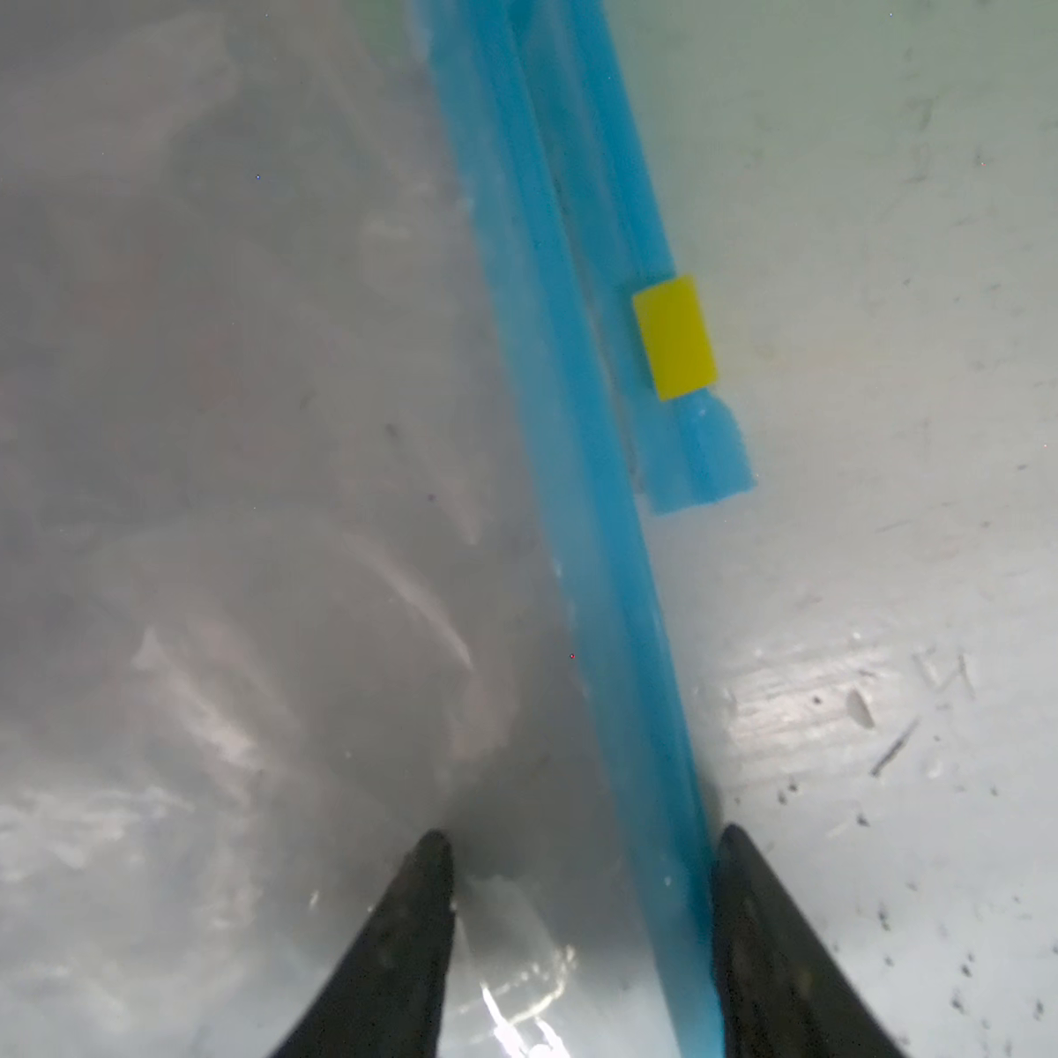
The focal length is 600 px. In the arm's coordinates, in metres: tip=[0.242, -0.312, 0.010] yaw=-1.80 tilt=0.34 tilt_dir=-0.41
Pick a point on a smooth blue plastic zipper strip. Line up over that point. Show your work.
Smooth blue plastic zipper strip: pixel (561, 292)
Going straight down, the gripper lands at: (578, 852)
Offset right in the picture ≈ -0.002 m
Offset up in the picture ≈ 0.081 m
Picture right, in the arm's axes = (cos(yaw), sin(yaw)) = (cos(-1.80), sin(-1.80)) = (-0.227, -0.974)
Picture up, in the arm's axes = (-sin(yaw), cos(yaw)) = (0.974, -0.227)
Move = offset right × picture right + offset up × picture up = -0.002 × (-0.227, -0.974) + 0.081 × (0.974, -0.227) = (0.079, -0.016) m
Target = tip + move = (0.242, -0.312) + (0.079, -0.016) = (0.321, -0.328) m
Length of the move = √(0.079² + (-0.016)²) = 0.081 m
Lined up before moving (within 0.02 m)? 0.081 ≥ 0.02, so no
